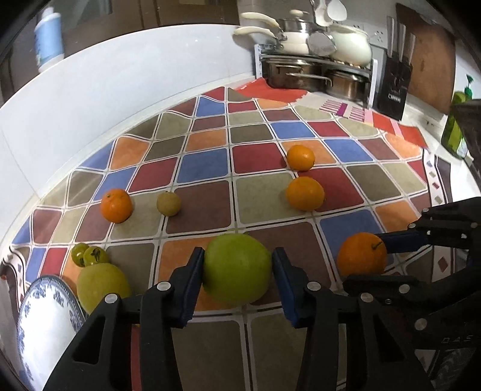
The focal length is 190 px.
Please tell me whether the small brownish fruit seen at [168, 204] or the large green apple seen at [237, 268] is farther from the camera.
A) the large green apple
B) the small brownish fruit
B
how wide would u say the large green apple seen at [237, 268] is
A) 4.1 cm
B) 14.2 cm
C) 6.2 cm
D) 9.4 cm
A
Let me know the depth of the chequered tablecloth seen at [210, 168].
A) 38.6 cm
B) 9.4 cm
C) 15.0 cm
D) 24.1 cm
D
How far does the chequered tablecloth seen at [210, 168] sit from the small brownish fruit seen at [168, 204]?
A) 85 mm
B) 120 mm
A
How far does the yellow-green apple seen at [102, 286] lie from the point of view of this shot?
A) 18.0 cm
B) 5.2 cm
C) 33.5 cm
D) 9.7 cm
D
